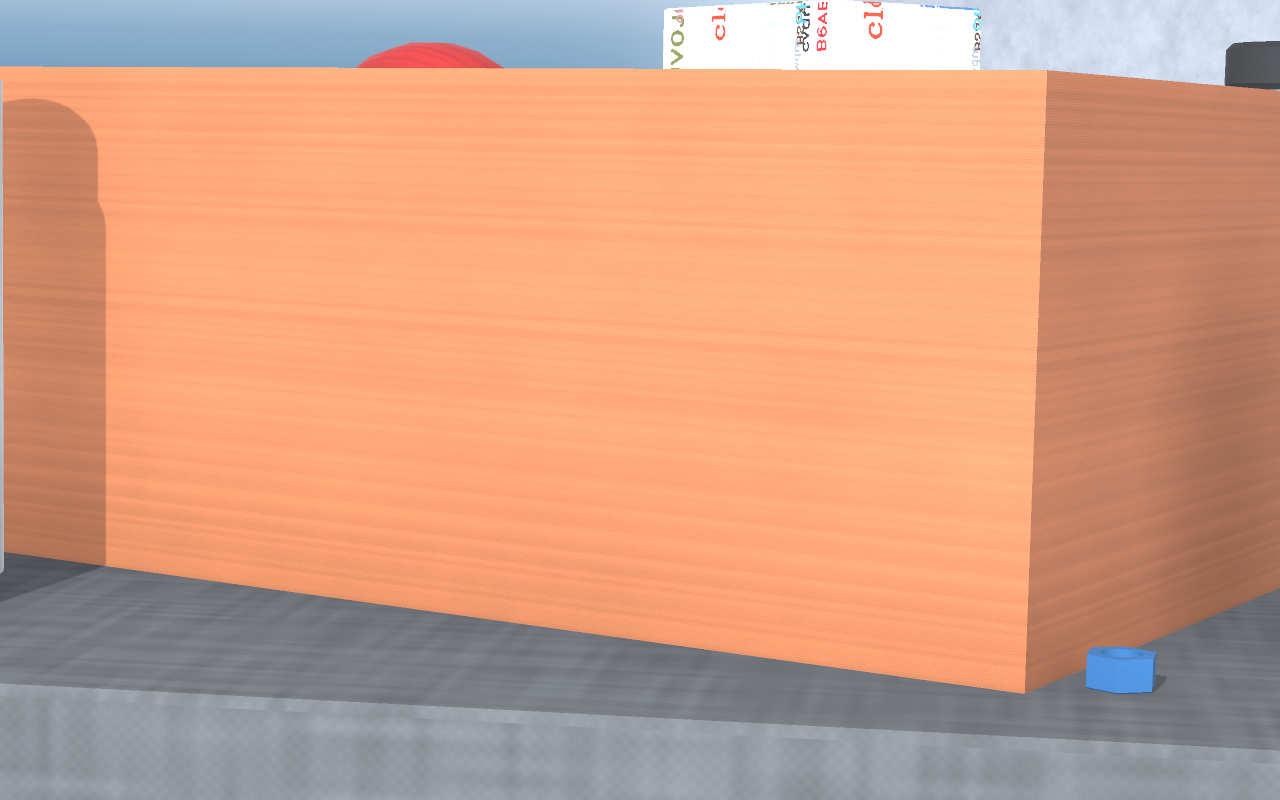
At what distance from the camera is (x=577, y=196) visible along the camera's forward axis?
55.1 centimetres

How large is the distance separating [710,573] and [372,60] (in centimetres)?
27.6

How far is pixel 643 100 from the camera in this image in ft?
1.774

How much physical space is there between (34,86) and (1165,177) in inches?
10.72

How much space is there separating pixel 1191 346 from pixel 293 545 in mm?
208

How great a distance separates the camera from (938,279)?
1.667 ft

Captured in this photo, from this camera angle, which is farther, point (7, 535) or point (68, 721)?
point (7, 535)

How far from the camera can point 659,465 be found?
545 mm

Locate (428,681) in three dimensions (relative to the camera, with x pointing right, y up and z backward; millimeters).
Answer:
(-41, -55, -504)

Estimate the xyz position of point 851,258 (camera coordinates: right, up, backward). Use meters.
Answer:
(0.042, 0.028, -0.518)

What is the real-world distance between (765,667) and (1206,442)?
125 millimetres

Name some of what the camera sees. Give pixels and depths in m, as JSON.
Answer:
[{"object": "nut", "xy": [1121, 670], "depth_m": 0.505}]

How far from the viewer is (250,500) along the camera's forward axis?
1.985ft

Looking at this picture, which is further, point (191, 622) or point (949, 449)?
point (191, 622)

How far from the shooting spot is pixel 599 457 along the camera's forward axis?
1.814 feet

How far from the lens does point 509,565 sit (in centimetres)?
56.7

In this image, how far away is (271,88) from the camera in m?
0.593

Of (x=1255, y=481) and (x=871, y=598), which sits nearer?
(x=871, y=598)
